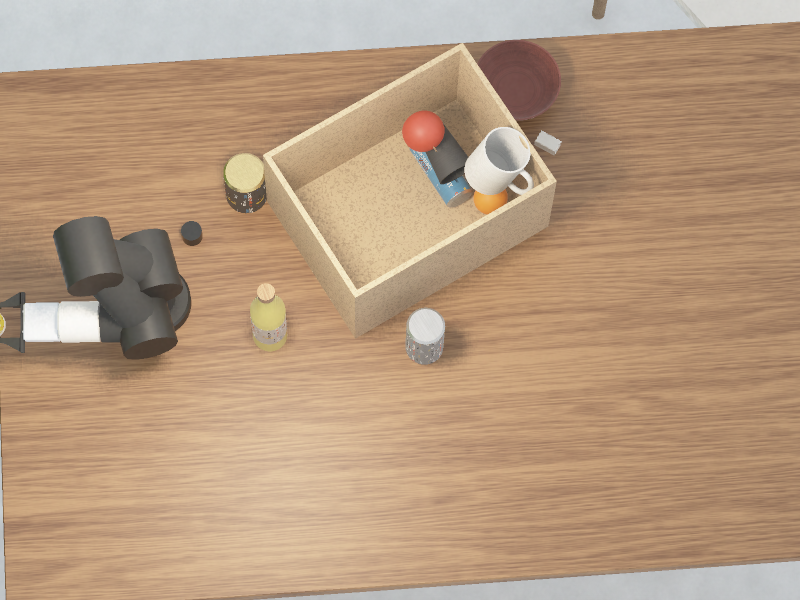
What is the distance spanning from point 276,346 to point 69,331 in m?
0.372

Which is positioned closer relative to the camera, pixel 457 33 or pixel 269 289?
pixel 269 289

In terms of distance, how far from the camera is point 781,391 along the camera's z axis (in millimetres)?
4803

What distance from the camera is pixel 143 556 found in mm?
4692

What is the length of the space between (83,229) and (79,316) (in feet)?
0.685

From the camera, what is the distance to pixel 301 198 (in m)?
4.903

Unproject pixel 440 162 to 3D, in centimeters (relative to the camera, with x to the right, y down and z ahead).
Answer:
(7.0, -23.9, 480.7)

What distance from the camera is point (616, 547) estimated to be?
470.9cm

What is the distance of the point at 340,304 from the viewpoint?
15.671ft

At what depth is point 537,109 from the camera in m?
4.948

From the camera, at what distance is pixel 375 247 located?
4.875m

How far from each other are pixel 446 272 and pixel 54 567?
839 mm

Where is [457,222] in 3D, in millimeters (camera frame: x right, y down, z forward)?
(102, -137, 4892)

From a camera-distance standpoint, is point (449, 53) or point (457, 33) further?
point (457, 33)

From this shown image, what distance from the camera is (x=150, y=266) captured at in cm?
460.6

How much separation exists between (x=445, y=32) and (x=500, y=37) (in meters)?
0.120
